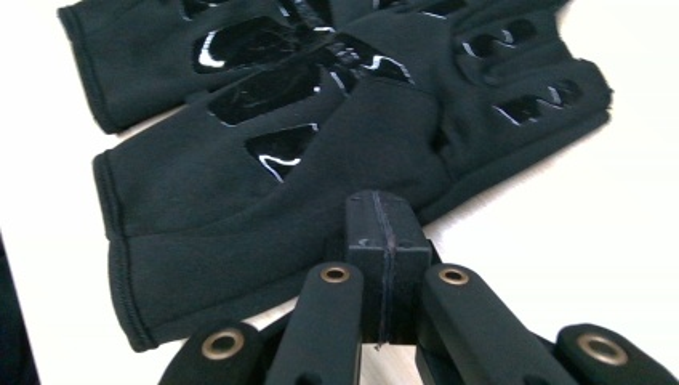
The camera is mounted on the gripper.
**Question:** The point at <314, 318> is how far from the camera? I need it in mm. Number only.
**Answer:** 60

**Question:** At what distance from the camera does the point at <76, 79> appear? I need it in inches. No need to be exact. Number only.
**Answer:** 7

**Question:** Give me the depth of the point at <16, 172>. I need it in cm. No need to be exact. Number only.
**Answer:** 16

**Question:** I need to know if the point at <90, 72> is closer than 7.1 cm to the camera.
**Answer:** No

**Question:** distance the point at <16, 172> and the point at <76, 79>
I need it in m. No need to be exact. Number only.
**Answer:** 0.05

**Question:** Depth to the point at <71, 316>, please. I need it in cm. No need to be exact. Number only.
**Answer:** 13

